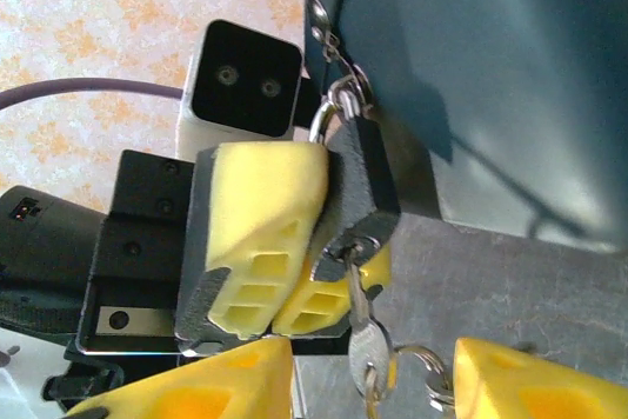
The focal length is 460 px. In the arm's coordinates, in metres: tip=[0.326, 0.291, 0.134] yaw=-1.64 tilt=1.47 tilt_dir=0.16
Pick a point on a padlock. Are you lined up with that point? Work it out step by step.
Padlock: at (366, 185)
Where the gripper would land if it went straight down: right of the image
Gap right in the image ≈ 0.023 m, ignoring height (the point only appears left of the landing spot because of the viewpoint)
Gap up in the image ≈ 0.024 m
Image right, in the arm's axes = (cos(yaw), sin(yaw)) = (cos(-1.64), sin(-1.64)) = (-0.069, -0.998)
Image up, in the arm's axes = (-sin(yaw), cos(yaw)) = (0.998, -0.069)
Move = gap right · image right + gap up · image up = 0.023 · (-0.069, -0.998) + 0.024 · (0.998, -0.069) = (0.022, -0.025) m
Goal = tip + move = (0.326, 0.291) + (0.022, -0.025) = (0.348, 0.266) m
Length of the move = √(0.022² + (-0.025)²) = 0.033 m
Lined up (within 0.02 m)? 0.033 ≥ 0.02, so no
